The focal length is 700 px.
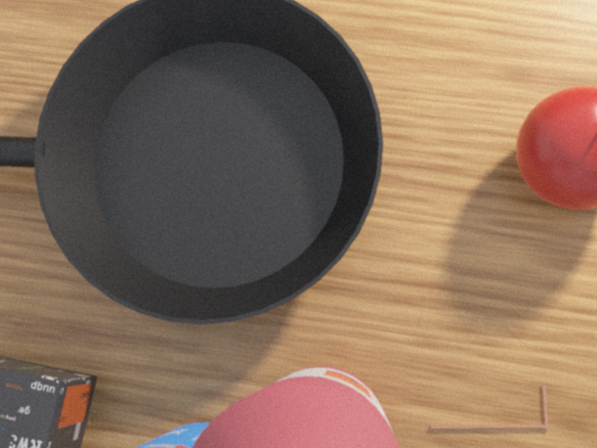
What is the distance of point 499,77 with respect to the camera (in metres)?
0.51

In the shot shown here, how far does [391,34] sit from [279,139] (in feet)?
0.38

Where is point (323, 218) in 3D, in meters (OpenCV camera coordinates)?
(0.018, -0.004, 0.502)

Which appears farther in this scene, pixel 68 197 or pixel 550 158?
pixel 68 197

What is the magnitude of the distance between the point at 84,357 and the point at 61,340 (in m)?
0.02

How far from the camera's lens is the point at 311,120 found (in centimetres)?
51.5

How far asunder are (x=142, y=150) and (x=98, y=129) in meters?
0.04

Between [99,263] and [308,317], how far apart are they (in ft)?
0.49

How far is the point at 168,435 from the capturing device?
417 mm

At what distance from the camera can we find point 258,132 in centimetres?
51.7

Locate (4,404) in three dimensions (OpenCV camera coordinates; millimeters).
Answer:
(-185, 113, 439)

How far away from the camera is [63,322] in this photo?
1.667 feet

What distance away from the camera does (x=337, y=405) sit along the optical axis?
252mm

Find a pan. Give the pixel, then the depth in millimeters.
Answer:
[194, 153], 518 millimeters

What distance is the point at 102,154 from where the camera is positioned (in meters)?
0.52

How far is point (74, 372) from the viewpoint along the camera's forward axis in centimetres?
49.4

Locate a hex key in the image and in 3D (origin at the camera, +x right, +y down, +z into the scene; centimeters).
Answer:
(502,425), at (13.7, 13.6, 47.0)

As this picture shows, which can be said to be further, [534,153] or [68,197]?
[68,197]
